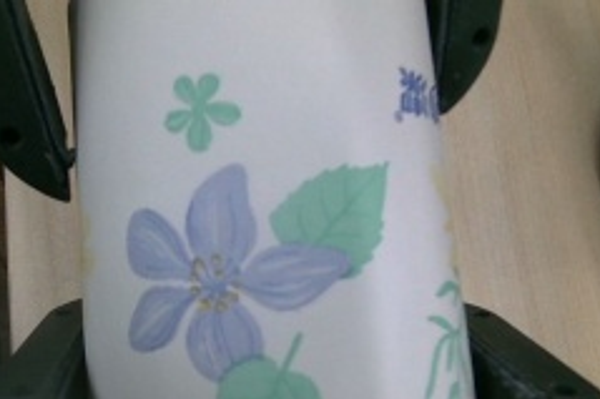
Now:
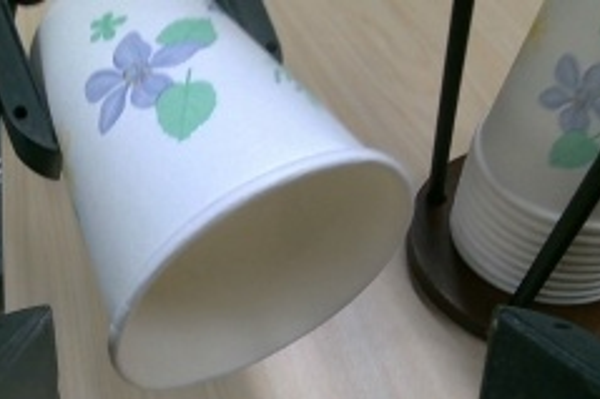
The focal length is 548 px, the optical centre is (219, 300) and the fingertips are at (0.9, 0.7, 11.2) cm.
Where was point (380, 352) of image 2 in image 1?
[532, 277]
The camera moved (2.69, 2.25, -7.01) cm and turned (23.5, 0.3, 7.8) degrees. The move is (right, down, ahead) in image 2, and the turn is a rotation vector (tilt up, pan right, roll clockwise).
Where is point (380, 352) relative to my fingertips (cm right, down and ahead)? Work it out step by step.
In image 1: (532, 277)
Lens distortion: small
Without the rotation = (532, 277) rotated by (-23.5, -0.3, -7.8) degrees = (554, 464)
Shift in x = 554 - 380 = 174 px
Pixels from centre = 554 - 219 = 335 px
Depth = (focal length * move right - pixels from centre * move ahead) / shift = (548 * 2.69 - 335 * (-7.01)) / 174 = (1474.12 - (-2348.35)) / 174 = 3822.47 / 174 = 22.0 cm
Right of the camera = (x - centre x) * depth / focal length = (380 - 219) * 22.0 / 548 = 6.5 cm
Down from the camera = (y - centre y) * depth / focal length = (352 - 300) * 22.0 / 548 = 2.1 cm
From the fingertips = (right, down, depth) - fingertips = (6.5, 2.1, 22.0) - (0.9, 0.7, 11.2) = (5.6, 1.4, 10.8) cm
Between the fingers? no
